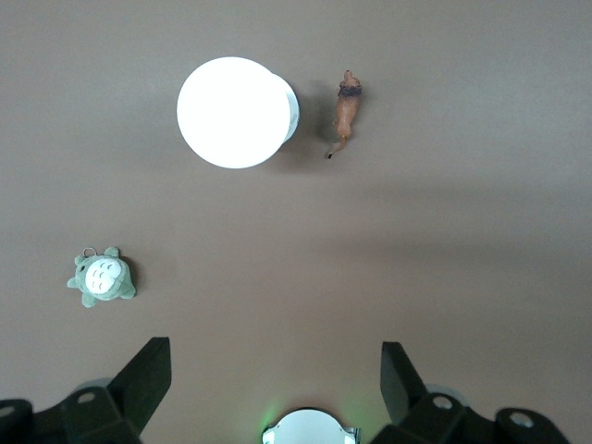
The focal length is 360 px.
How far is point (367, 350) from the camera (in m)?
0.683
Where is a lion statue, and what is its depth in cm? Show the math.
Position in the image: (347, 114)
Opposite edges: (340, 149), (353, 74)
Span in pixels = sqrt((353 - 340)**2 + (149 - 74)**2) = 76 px
Actual span ~ 12.2 cm
Depth = focal length * actual span / span in pixels = 360 * 12.2 / 76 = 57.8 cm
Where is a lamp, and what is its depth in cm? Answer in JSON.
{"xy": [234, 112], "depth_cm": 36.7}
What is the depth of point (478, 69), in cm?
55.9
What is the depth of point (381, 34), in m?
0.551
